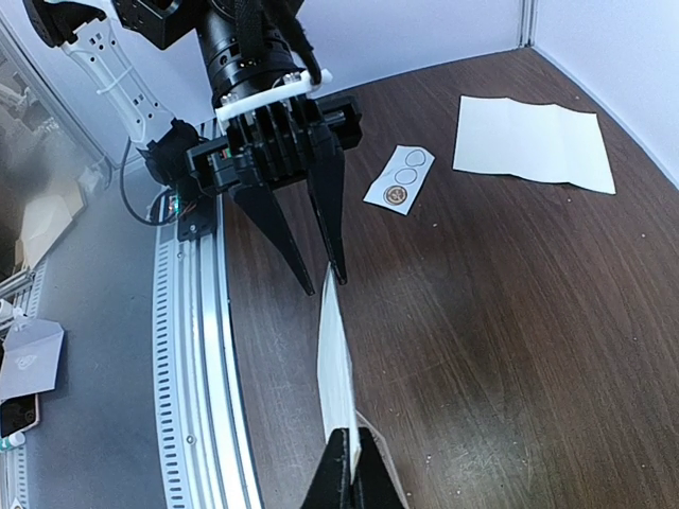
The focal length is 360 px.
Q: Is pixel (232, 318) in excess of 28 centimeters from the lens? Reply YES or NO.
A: YES
